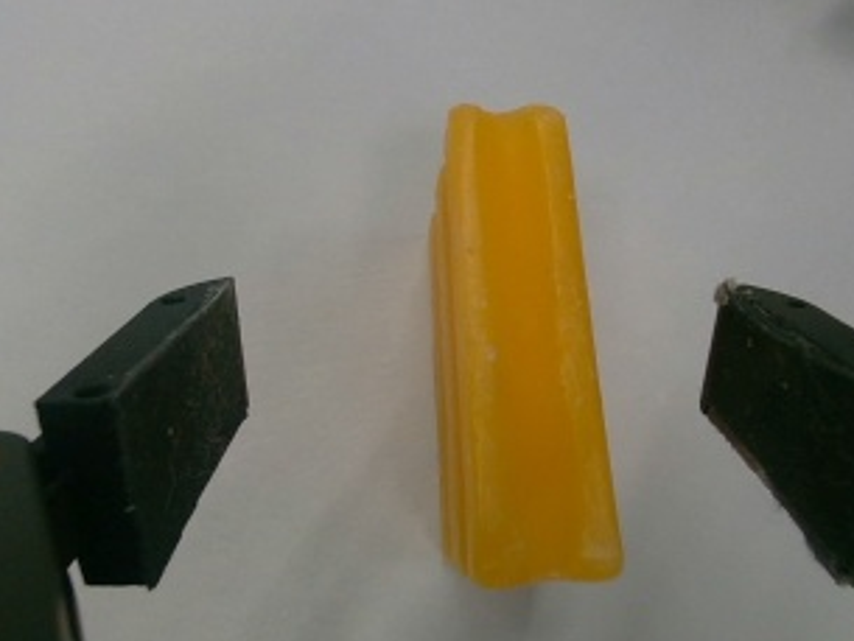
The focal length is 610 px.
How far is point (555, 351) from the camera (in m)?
0.130
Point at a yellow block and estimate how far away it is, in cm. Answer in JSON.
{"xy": [530, 513], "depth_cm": 12.1}
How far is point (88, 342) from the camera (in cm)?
19.0
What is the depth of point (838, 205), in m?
0.226
